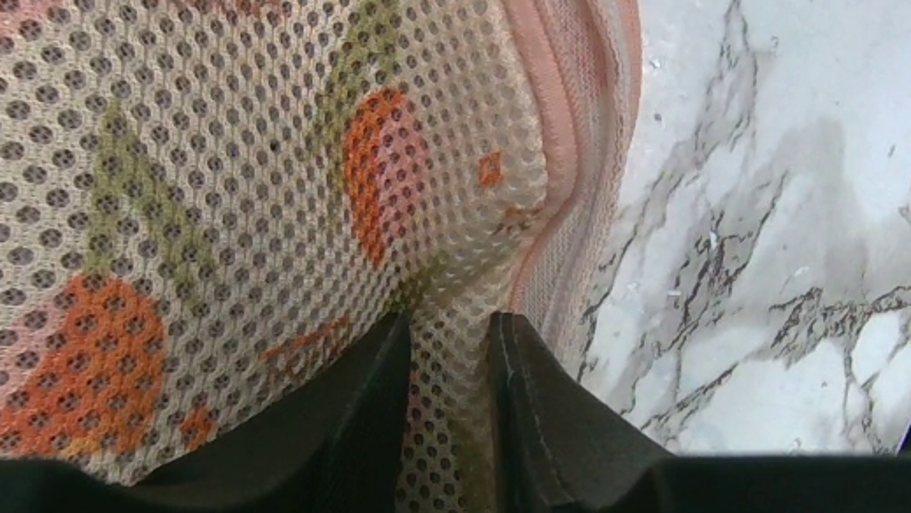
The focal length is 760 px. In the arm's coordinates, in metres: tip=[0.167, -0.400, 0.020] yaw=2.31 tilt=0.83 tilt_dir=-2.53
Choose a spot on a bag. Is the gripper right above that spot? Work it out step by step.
Bag: pixel (185, 58)
Going straight down, the gripper lands at: (447, 329)
Error right in the picture ≈ -0.040 m
Error up in the picture ≈ 0.046 m
Picture right, in the arm's axes = (cos(yaw), sin(yaw)) = (cos(2.31), sin(2.31)) = (-0.674, 0.739)
Picture up, in the arm's axes = (-sin(yaw), cos(yaw)) = (-0.739, -0.674)
Move = error right × picture right + error up × picture up = -0.040 × (-0.674, 0.739) + 0.046 × (-0.739, -0.674) = (-0.007, -0.061) m
Goal = tip + move = (0.167, -0.400) + (-0.007, -0.061) = (0.160, -0.461) m
Distance to move = √((-0.007)² + (-0.061)²) = 0.061 m
Lined up (within 0.02 m)? 0.061 ≥ 0.02, so no
